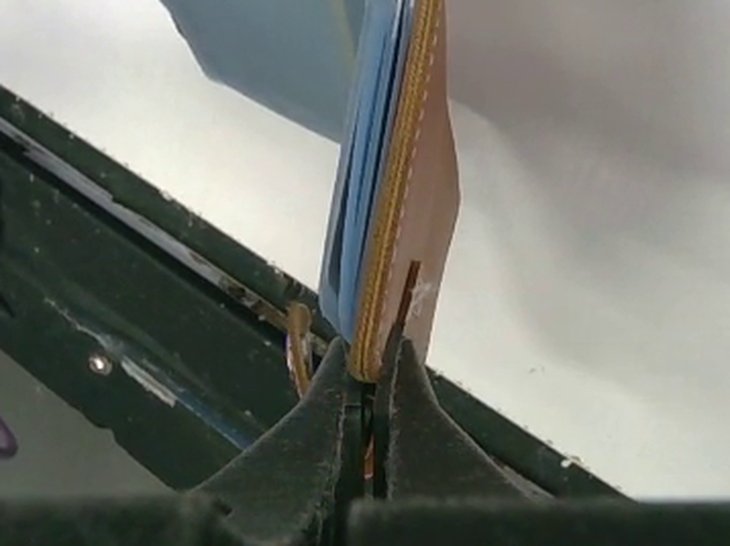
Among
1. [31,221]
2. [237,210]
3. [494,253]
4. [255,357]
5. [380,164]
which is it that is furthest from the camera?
[31,221]

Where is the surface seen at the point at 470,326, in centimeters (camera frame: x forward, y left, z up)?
(26.4, -3.5, -1.8)

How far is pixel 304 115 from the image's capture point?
203 millimetres

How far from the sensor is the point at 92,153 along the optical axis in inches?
13.75

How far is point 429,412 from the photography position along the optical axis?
104 mm

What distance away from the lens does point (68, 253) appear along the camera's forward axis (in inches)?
15.20

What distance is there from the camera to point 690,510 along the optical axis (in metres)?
0.033

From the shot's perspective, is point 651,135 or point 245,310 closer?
point 651,135

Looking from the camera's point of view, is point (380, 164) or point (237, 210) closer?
point (380, 164)

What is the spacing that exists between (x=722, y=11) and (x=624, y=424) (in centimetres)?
12.4

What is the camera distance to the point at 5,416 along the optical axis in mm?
489

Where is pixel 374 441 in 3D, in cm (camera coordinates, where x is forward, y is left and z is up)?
(9.6, -0.1, -2.0)

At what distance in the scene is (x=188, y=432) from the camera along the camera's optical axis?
0.380 m

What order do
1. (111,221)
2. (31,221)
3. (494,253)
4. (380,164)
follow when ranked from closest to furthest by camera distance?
(380,164) < (494,253) < (111,221) < (31,221)

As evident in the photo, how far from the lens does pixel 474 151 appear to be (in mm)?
238

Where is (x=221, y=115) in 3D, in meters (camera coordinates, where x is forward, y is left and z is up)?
(0.293, 0.052, 0.058)

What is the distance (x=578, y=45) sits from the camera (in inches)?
8.16

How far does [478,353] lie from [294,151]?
0.307 ft

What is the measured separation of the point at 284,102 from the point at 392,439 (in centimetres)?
12.8

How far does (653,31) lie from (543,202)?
5.8 cm

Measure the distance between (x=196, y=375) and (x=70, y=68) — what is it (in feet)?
0.465

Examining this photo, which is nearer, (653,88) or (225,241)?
(653,88)
